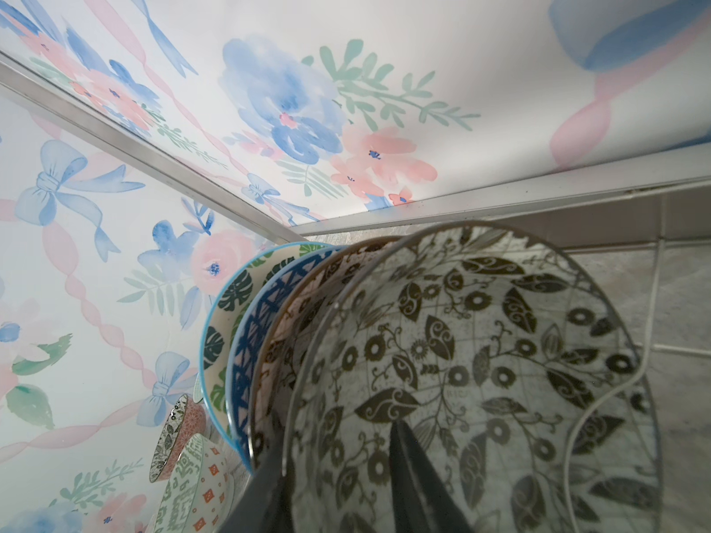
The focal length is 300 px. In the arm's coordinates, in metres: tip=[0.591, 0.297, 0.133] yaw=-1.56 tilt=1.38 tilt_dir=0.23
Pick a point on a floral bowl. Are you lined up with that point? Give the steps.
Floral bowl: pixel (473, 339)
Going straight down, the gripper lands at: (444, 469)
Offset right in the image ~ 0.032 m
Offset up in the image ~ 0.037 m
Image right, in the arm's axes = (cos(yaw), sin(yaw)) = (cos(-1.56), sin(-1.56)) = (0.011, -1.000)
Image up, in the arm's axes = (-sin(yaw), cos(yaw)) = (1.000, 0.011)
Move = offset right * image right + offset up * image up = 0.032 * (0.011, -1.000) + 0.037 * (1.000, 0.011) = (0.037, -0.032) m
New position = tip + move = (0.591, 0.297) + (0.037, -0.032) = (0.628, 0.265) m
Distance to move = sqrt(0.037**2 + (-0.032)**2) = 0.049 m
Lined up (within 0.02 m)? 0.049 >= 0.02, so no
